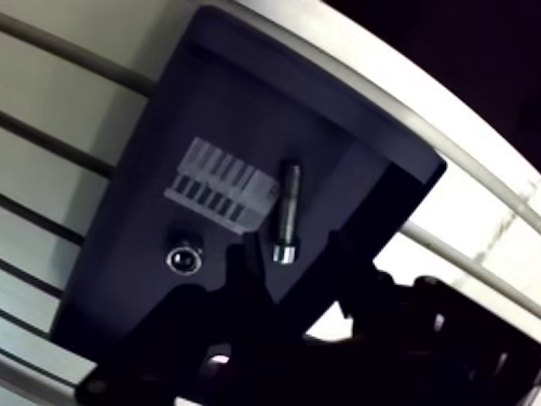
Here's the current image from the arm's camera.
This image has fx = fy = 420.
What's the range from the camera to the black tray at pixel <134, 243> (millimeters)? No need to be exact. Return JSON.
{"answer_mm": 214}
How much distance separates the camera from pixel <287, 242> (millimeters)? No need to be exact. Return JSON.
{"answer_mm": 202}
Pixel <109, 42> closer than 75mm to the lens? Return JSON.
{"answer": false}
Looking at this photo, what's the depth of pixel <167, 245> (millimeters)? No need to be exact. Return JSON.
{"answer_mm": 215}
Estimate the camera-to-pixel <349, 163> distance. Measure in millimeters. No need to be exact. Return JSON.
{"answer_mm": 198}
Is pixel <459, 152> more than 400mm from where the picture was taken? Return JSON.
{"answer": false}
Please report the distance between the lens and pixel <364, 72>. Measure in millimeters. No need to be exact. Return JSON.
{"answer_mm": 183}
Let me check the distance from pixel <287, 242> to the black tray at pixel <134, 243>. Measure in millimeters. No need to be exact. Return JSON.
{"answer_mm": 82}
